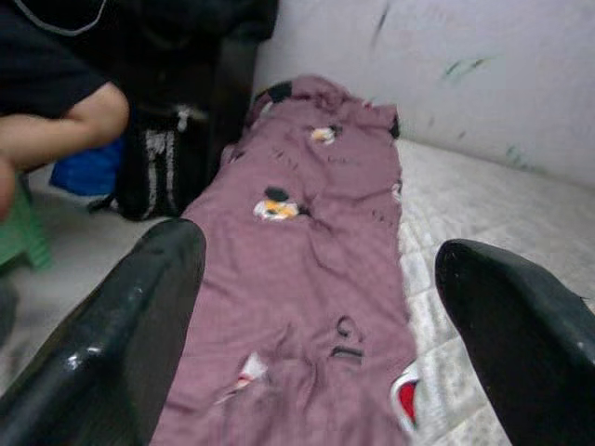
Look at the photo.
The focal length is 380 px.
point (281, 347) depth estimate: 45.8 cm.
point (250, 206) range from camera: 78.2 cm.
point (388, 396) camera depth: 45.1 cm.
point (197, 130) vs point (204, 386) depth delta: 78.4 cm.
front-most of point (326, 123), point (455, 263): Point (455, 263).
